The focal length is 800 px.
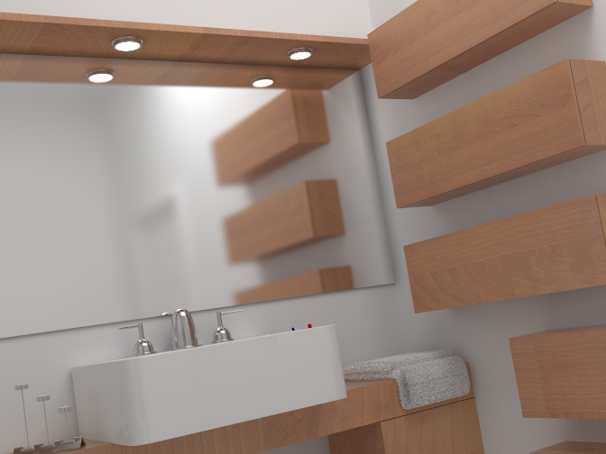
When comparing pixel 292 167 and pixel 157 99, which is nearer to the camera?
pixel 157 99

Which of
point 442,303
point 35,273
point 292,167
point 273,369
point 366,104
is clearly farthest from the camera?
point 366,104

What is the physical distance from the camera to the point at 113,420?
216 cm

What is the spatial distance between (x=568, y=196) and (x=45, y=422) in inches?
64.7

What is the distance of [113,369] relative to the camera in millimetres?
2124

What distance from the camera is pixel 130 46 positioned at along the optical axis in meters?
2.63

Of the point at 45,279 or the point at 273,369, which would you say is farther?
the point at 45,279

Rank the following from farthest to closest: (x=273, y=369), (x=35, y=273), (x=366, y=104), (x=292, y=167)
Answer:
1. (x=366, y=104)
2. (x=292, y=167)
3. (x=35, y=273)
4. (x=273, y=369)

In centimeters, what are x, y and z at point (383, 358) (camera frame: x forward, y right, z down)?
(295, 30, 49)

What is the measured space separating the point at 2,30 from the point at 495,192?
1.61 metres

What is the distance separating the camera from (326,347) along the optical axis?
7.66ft

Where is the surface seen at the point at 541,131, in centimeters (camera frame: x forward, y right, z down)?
(225, 68, -27)

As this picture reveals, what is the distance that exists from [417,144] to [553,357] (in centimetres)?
87

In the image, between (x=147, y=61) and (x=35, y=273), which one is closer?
(x=35, y=273)

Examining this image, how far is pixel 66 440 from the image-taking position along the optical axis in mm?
2230

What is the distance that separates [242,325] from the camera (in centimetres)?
282

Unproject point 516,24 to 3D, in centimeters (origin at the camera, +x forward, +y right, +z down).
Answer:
(232, 63, -60)

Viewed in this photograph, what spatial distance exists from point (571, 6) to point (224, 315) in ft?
4.92

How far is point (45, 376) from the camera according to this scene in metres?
2.47

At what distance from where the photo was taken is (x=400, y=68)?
9.13 ft

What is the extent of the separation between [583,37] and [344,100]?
112cm

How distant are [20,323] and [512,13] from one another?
1731 mm

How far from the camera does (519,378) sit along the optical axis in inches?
94.2
